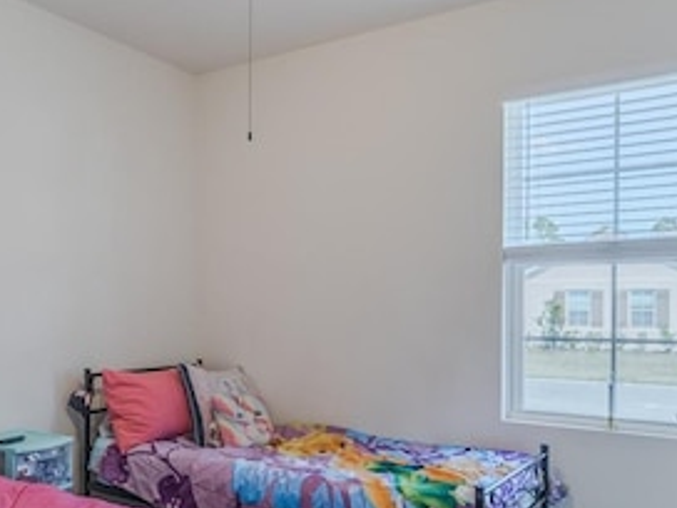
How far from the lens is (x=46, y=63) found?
3.39 metres

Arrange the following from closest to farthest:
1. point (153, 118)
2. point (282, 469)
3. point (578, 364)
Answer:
point (282, 469)
point (578, 364)
point (153, 118)

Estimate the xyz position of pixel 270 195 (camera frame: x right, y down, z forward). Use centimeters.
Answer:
(-42, -34, 413)

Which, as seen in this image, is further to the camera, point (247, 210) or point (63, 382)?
point (247, 210)

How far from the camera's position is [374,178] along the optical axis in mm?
3825

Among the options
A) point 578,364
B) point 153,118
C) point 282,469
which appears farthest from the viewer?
point 153,118

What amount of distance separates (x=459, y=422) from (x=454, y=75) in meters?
1.70

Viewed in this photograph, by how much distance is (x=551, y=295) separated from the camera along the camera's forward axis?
3482 mm

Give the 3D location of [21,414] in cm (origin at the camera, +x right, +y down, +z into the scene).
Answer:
(-153, 78, 314)

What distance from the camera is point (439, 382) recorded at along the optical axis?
141 inches

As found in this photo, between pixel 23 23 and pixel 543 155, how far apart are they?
2.56m

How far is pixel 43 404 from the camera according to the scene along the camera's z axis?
10.7 feet

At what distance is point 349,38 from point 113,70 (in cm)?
130

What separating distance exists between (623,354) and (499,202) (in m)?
0.87

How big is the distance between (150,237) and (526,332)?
210 cm

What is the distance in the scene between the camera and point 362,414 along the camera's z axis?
3773 mm

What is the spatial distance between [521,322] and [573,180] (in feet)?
2.27

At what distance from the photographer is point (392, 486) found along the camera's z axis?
267 cm

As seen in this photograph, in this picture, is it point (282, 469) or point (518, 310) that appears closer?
point (282, 469)

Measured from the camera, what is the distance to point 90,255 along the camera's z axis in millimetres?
3592

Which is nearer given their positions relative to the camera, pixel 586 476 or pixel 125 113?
pixel 586 476

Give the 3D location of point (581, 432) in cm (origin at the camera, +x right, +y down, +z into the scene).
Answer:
(105, 80, 328)

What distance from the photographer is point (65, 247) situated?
3449 mm
